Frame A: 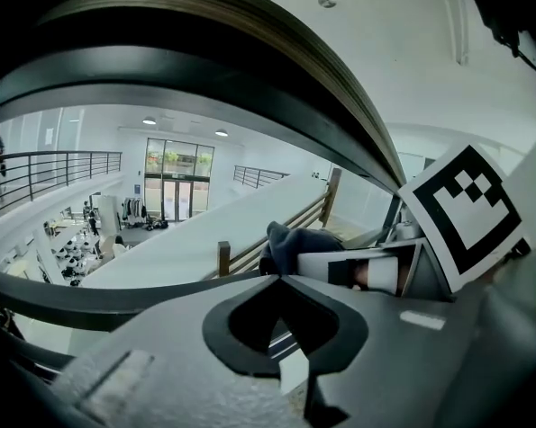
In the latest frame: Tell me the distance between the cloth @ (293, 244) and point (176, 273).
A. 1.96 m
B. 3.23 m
A
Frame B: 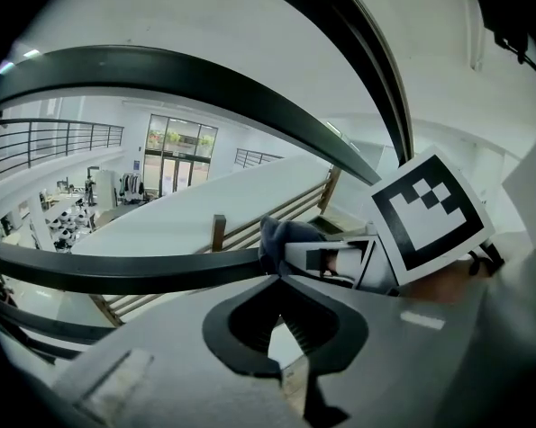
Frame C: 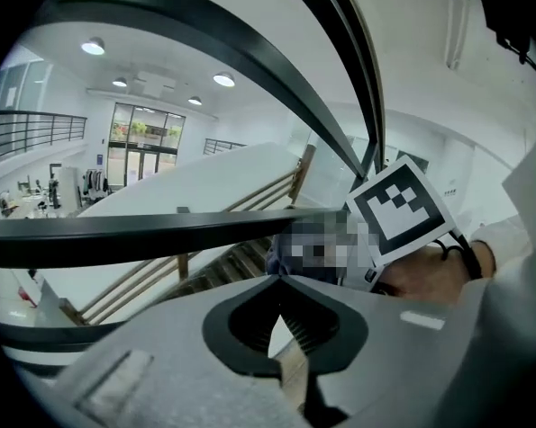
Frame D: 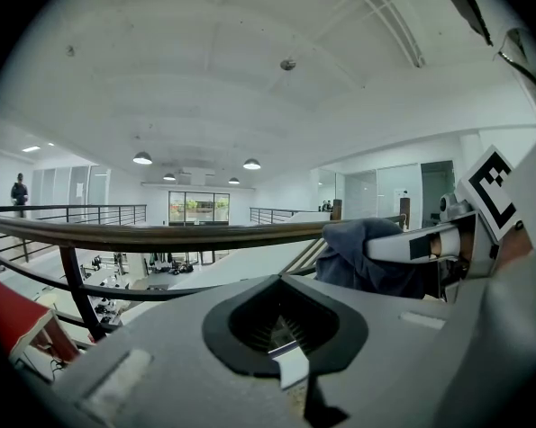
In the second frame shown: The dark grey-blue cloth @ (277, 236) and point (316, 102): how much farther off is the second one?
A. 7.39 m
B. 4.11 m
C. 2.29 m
C
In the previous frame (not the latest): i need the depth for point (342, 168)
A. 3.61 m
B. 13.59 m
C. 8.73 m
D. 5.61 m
A
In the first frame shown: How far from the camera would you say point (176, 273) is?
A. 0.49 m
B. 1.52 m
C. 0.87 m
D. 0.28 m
B
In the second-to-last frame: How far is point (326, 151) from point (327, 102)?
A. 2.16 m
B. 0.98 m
A
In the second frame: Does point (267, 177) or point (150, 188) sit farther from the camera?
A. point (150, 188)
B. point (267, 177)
A
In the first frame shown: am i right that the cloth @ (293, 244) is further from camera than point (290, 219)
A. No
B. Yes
A
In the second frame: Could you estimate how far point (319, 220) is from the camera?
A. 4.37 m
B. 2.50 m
B
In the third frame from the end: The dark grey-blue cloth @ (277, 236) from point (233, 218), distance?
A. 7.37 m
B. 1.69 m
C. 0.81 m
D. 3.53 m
B
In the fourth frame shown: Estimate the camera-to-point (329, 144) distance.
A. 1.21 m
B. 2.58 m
B
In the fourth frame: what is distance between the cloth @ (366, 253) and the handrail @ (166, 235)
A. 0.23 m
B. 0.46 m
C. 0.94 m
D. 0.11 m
B
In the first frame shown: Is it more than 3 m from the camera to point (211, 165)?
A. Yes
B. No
A
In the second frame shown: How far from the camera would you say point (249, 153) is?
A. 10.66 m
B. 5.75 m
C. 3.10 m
B
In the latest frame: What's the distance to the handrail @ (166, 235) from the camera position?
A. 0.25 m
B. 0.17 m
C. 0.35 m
C
